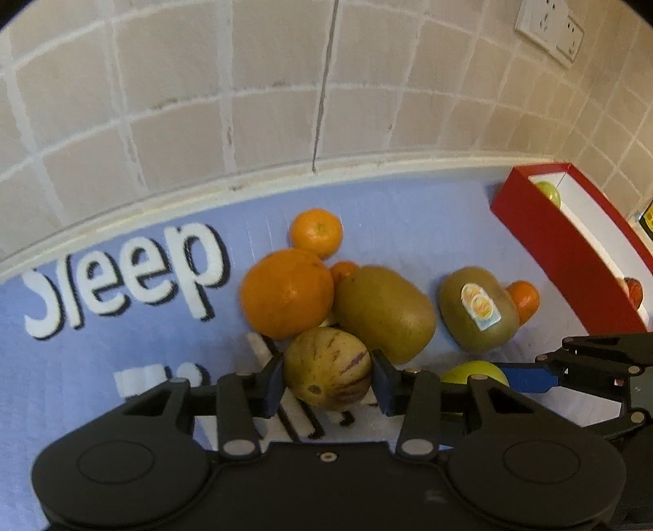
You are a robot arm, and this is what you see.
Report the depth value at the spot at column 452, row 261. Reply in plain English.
Roughly 25.7 cm from the viewpoint.

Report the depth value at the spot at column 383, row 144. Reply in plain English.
Roughly 27.5 cm from the viewpoint.

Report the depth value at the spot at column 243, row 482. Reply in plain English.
Roughly 4.8 cm from the viewpoint.

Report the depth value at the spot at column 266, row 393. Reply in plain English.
Roughly 10.4 cm from the viewpoint.

